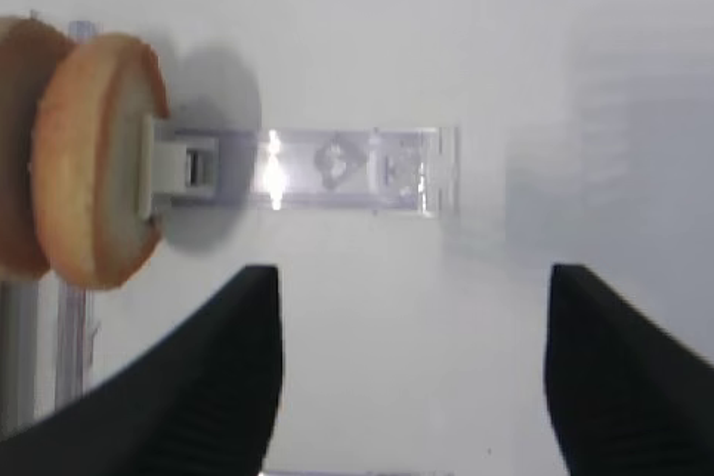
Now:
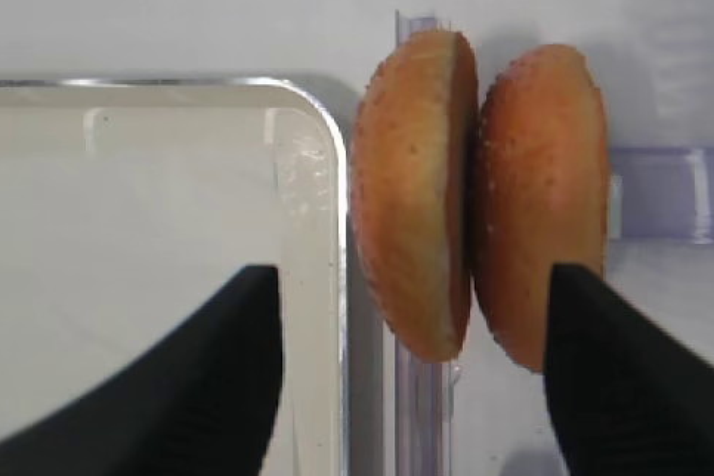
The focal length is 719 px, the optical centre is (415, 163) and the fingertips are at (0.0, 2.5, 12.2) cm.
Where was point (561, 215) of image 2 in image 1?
[64, 148]
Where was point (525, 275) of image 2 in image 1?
[42, 199]
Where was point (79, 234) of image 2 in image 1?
out of view
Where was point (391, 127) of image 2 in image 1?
out of view
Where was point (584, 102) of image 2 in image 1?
[100, 69]
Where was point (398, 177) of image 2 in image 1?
out of view
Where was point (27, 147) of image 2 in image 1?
out of view
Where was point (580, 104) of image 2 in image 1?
[96, 69]
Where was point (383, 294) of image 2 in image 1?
out of view
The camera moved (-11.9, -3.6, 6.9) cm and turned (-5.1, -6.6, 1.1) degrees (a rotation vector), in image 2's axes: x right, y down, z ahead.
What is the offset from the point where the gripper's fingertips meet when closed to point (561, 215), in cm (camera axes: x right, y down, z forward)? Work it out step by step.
In image 1: (64, 148)
Lens distortion: small
Corrected for the turn = (64, 148) rotated by (5.1, 6.6, -1.1) degrees = (159, 92)
Parallax in x = 159 − 561 = -402 px
Pixels from centre = 159 − 415 = -256 px
Depth = (focal length × move right − pixels from centre × move ahead) ÷ parallax = (719 × (-11.9) − (-256) × 6.9) ÷ (-402) = (-8556.1 − (-1766.4)) ÷ (-402) = -6789.7 ÷ (-402) = 16.9 cm
Right of the camera = (x − centre x) × depth ÷ focal length = (561 − 415) × 16.9 ÷ 719 = 3.4 cm
Down from the camera = (y − centre y) × depth ÷ focal length = (215 − 163) × 16.9 ÷ 719 = 1.2 cm
Offset = (right, down, depth) − fingertips = (3.4, 1.2, 16.9) − (0.0, 2.5, 12.2) = (3.4, -1.3, 4.7) cm
Between the fingers? no
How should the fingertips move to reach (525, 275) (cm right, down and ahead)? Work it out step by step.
In image 1: (42, 199)
Lens distortion: small
Corrected for the turn = (42, 199) rotated by (5.1, 6.6, -1.1) degrees = (142, 141)
Parallax in x = 142 − 525 = -383 px
Pixels from centre = 142 − 415 = -273 px
Depth = (focal length × move right − pixels from centre × move ahead) ÷ parallax = (719 × (-11.9) − (-273) × 6.9) ÷ (-383) = (-8556.1 − (-1883.7)) ÷ (-383) = -6672.4 ÷ (-383) = 17.4 cm
Right of the camera = (x − centre x) × depth ÷ focal length = (525 − 415) × 17.4 ÷ 719 = 2.7 cm
Down from the camera = (y − centre y) × depth ÷ focal length = (275 − 163) × 17.4 ÷ 719 = 2.7 cm
Offset = (right, down, depth) − fingertips = (2.7, 2.7, 17.4) − (0.0, 2.5, 12.2) = (2.7, 0.2, 5.2) cm
Between the fingers? no
